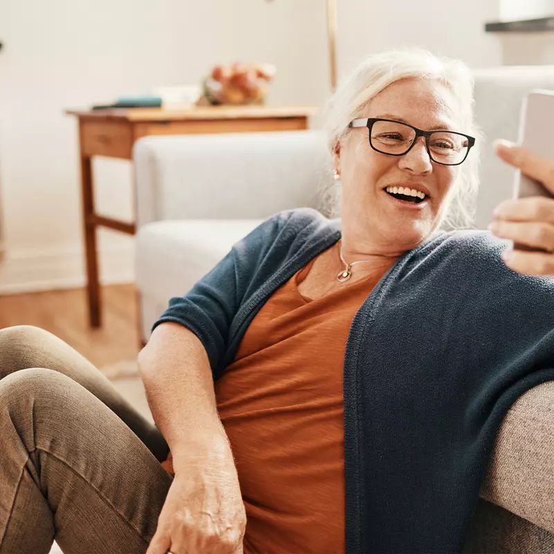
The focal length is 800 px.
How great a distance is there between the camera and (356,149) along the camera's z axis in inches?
45.1

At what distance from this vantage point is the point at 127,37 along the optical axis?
12.2 ft

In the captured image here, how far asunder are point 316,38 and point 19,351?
3147mm

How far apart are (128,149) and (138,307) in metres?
0.52

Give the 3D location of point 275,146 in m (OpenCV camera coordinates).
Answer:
(-0.01, -0.38, 2.33)

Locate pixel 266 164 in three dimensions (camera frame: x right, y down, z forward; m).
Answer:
(-0.03, -0.33, 2.31)

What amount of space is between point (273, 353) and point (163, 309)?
1125mm

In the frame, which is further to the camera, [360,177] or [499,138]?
[499,138]

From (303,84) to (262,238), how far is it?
2.97 metres

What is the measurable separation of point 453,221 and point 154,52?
268 centimetres

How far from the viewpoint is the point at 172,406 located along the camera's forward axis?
3.43ft

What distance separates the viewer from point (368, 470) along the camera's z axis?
0.93m

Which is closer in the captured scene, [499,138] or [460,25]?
[499,138]

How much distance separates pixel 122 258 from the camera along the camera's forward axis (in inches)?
153

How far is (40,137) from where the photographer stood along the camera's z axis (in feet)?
12.0

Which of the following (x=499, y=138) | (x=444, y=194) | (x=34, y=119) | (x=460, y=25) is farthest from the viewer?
(x=34, y=119)

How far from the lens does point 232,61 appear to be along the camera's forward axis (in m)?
3.97

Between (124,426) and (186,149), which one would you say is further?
(186,149)

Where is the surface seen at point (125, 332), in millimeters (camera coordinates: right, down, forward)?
(-564, 205, 2963)

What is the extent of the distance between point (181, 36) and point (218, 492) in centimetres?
326

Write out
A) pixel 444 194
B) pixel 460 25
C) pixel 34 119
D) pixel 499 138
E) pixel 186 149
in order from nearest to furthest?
pixel 444 194, pixel 499 138, pixel 186 149, pixel 460 25, pixel 34 119

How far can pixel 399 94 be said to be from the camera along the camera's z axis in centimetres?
110

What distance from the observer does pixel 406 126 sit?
109 cm
